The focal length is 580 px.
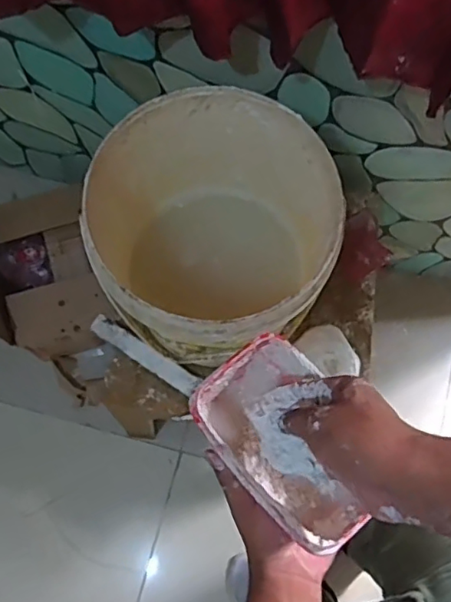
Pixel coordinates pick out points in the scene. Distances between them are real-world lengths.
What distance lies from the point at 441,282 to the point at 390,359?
256 millimetres

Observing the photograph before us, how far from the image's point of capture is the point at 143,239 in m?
0.92

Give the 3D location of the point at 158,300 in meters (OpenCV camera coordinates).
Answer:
(-0.110, 0.000, 0.946)

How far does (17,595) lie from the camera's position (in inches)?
52.87

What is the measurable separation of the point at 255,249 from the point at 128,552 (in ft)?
2.73

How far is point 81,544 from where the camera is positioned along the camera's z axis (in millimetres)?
1350

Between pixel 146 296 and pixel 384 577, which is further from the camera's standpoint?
pixel 384 577

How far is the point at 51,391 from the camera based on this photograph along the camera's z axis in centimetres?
142.8

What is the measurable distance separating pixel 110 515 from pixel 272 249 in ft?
2.67

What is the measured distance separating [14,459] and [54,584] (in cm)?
30.7

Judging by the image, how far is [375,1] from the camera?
0.63 meters

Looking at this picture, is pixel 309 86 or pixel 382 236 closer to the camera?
pixel 309 86

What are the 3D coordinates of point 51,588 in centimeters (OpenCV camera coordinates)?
(-40.6, 67.3, 133.5)

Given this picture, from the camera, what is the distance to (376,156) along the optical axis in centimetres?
107.0

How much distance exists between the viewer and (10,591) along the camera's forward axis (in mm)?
1347

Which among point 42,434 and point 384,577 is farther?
point 42,434

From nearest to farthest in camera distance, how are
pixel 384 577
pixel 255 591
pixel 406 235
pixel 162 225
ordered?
pixel 255 591
pixel 162 225
pixel 384 577
pixel 406 235

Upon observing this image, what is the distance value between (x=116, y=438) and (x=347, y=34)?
1.03m

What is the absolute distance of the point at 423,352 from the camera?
58.45 inches

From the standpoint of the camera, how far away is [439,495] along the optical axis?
311 mm

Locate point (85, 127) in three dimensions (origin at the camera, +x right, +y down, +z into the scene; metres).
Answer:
(-0.302, -0.372, 1.259)

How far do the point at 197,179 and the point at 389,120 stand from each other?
344 millimetres

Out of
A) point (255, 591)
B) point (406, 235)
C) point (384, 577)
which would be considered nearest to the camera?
point (255, 591)
